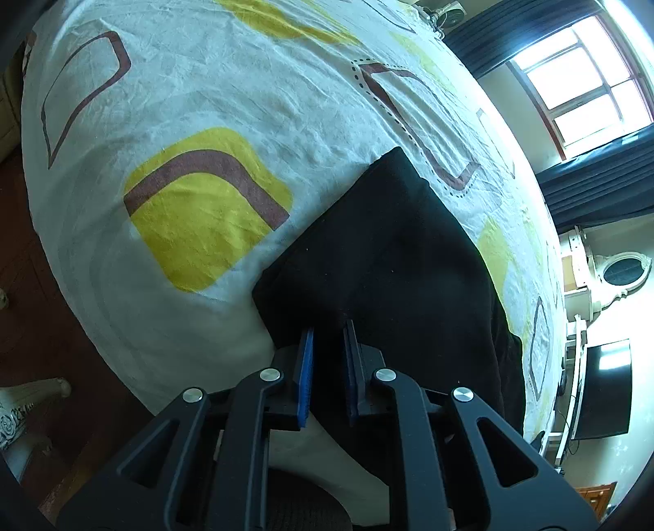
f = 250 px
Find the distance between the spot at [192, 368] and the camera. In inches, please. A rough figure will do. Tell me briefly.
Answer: 4 inches from the camera.
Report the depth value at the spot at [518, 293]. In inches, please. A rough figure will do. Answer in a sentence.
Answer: It's roughly 13 inches from the lens.
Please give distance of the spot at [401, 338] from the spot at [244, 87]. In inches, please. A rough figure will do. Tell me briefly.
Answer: Looks like 8 inches.
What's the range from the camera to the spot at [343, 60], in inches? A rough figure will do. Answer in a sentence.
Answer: The camera is 9 inches from the spot at [343, 60].
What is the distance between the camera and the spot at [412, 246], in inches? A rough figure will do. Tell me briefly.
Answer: Maybe 6 inches.
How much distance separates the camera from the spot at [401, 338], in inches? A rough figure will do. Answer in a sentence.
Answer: The depth is 6 inches.
